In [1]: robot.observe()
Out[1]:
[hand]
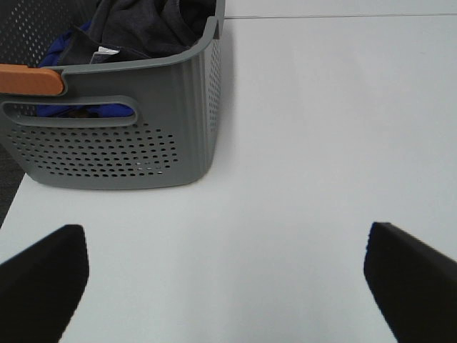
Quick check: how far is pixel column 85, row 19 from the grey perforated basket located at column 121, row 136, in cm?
36.1 cm.

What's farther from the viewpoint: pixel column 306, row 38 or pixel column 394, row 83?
Pixel column 306, row 38.

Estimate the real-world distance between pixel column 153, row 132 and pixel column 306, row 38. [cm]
40.9 cm.

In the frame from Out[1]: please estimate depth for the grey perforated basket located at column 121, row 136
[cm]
35.0 cm.

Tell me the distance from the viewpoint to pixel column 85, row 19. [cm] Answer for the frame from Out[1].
60.7 cm.

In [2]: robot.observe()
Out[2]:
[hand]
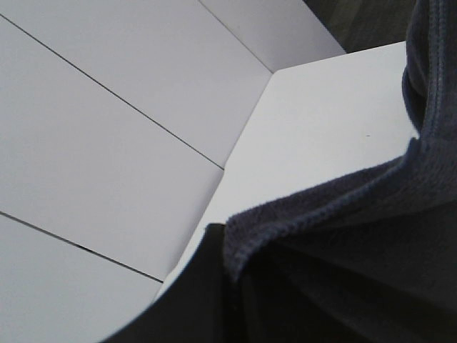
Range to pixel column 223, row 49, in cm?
109.9 cm.

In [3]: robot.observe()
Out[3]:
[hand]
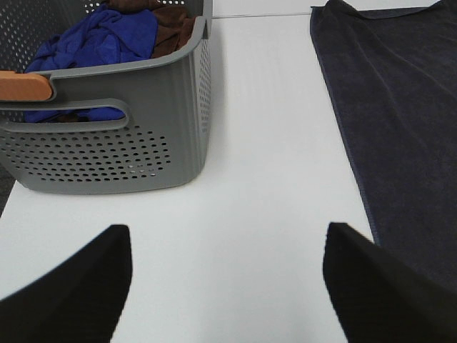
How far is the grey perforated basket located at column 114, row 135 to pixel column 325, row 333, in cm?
27.1 cm.

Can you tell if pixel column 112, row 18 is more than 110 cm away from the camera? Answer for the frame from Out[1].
Nope.

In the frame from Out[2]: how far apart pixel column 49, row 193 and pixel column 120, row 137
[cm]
21.2 cm.

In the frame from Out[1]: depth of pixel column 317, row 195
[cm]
42.5 cm.

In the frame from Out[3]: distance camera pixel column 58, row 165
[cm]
37.8 cm.

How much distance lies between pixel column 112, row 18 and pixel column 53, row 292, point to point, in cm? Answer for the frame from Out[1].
50.4 cm.

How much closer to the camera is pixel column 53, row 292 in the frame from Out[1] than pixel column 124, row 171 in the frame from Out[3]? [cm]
29.2 cm.

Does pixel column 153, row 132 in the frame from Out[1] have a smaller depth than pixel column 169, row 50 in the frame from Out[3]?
Yep.

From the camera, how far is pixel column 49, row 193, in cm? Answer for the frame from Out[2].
82.3 cm.

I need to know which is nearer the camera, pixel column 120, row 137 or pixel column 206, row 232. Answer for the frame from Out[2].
Pixel column 206, row 232.

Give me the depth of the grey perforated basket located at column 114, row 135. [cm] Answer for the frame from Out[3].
34.3 cm.

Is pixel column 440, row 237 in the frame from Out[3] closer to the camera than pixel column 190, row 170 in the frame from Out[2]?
Yep.

